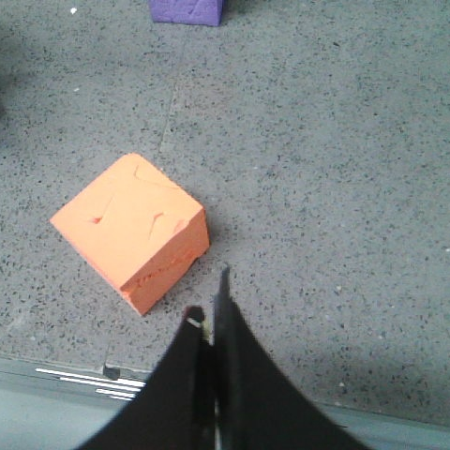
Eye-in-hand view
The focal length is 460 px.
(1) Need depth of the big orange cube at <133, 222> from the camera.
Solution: 25.1cm.
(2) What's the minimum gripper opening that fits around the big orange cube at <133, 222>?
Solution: 8.0cm.
